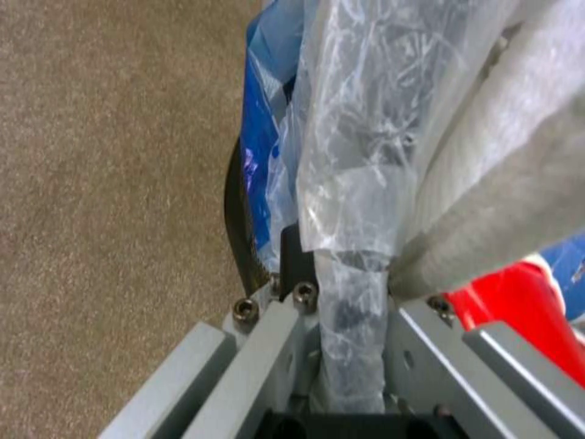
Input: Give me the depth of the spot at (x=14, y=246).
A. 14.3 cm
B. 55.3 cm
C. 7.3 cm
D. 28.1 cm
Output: D. 28.1 cm
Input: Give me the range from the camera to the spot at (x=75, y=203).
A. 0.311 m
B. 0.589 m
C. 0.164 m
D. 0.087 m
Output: A. 0.311 m
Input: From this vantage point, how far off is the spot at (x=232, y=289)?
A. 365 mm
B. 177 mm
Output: A. 365 mm
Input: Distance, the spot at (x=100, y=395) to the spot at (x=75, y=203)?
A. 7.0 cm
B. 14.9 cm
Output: B. 14.9 cm
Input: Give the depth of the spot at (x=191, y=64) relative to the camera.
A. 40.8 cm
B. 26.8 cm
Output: A. 40.8 cm
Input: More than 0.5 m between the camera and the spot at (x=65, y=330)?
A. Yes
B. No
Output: B. No
